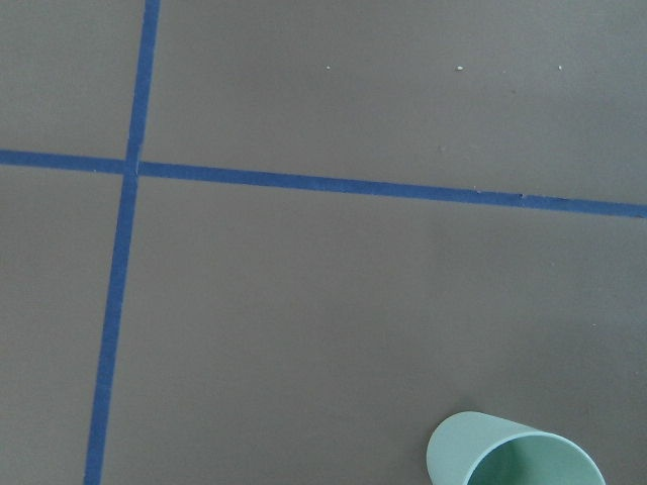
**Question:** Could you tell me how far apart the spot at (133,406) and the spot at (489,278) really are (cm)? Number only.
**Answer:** 24.7

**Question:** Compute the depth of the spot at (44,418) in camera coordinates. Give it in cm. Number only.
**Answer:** 28.8

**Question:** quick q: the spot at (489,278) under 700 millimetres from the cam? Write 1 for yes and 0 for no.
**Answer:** 1

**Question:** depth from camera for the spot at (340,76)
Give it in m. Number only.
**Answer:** 0.328

